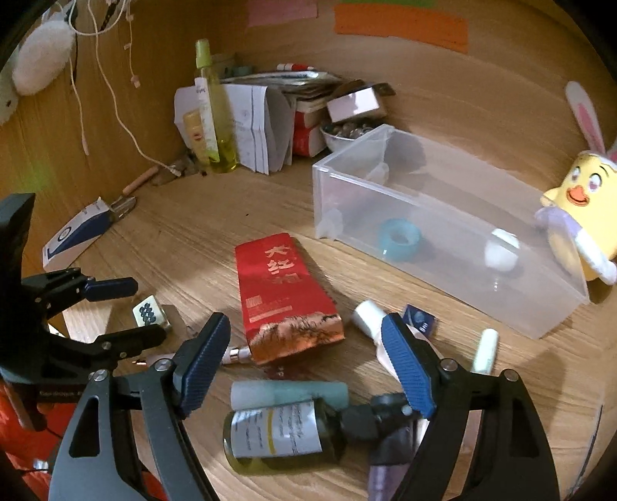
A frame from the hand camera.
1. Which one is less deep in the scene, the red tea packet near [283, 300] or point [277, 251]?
the red tea packet near [283, 300]
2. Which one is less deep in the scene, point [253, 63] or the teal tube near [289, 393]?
the teal tube near [289, 393]
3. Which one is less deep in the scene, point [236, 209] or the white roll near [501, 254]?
the white roll near [501, 254]
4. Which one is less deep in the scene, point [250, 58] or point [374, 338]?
point [374, 338]
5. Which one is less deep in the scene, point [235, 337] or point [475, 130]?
point [235, 337]
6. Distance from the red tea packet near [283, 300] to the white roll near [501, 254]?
roughly 15.2 cm
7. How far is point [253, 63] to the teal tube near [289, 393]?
roughly 52.9 cm
